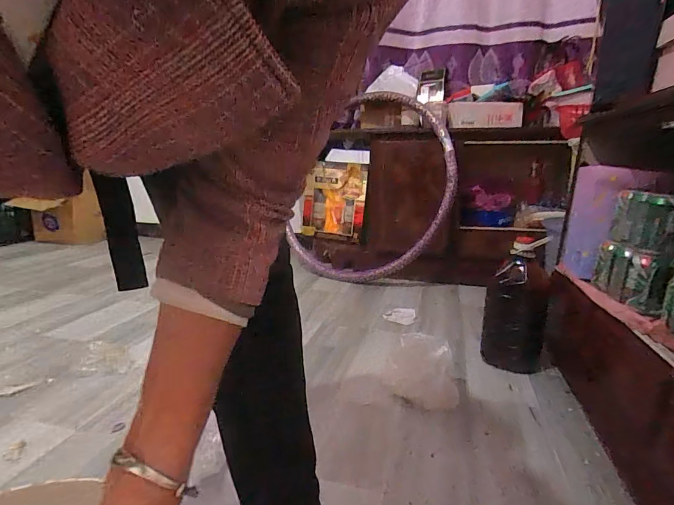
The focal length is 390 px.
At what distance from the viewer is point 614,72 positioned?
2.689 ft

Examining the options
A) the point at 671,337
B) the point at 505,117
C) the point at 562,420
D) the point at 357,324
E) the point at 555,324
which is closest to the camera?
the point at 671,337

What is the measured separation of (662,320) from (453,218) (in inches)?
47.18

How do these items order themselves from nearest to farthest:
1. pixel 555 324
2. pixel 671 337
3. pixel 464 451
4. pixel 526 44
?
1. pixel 671 337
2. pixel 464 451
3. pixel 555 324
4. pixel 526 44

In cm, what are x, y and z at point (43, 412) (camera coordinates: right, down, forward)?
(-62.7, 34.4, 88.2)

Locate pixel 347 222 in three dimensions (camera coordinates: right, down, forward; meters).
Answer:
(0.063, -0.153, 1.986)

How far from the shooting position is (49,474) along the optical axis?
0.72 meters

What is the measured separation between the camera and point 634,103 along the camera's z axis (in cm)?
77.5

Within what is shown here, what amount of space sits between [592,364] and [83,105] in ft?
3.24

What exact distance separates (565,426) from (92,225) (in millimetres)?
2420

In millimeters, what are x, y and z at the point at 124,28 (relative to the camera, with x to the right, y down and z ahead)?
(-83, -88, 159)

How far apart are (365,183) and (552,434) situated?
142.2 cm

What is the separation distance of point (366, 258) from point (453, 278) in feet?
1.43

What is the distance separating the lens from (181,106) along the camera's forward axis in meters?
0.19

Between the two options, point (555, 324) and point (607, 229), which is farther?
point (555, 324)

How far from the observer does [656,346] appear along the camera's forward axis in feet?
1.95

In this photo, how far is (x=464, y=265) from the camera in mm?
1667

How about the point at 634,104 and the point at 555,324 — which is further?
the point at 555,324

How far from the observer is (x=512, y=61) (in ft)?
5.92

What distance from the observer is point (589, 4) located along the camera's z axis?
58.82 inches

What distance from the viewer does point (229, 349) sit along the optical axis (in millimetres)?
314

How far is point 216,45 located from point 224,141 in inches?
2.13

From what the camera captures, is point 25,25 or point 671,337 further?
point 671,337
